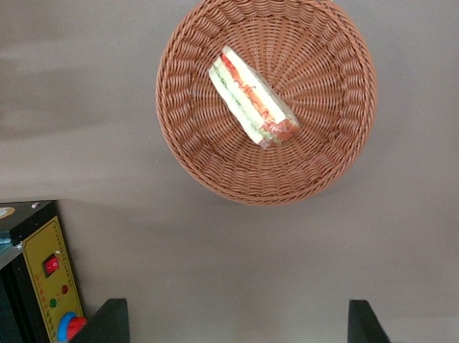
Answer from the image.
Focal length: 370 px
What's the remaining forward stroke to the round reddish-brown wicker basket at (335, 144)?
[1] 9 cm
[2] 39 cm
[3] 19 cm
[2]
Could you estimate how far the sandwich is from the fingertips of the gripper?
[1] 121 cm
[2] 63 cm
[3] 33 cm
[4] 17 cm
[3]
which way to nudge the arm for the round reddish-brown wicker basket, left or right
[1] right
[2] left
[1]
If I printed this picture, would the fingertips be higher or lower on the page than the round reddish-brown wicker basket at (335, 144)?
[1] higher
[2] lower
[2]
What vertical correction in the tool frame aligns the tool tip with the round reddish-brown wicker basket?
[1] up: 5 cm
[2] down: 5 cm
[1]
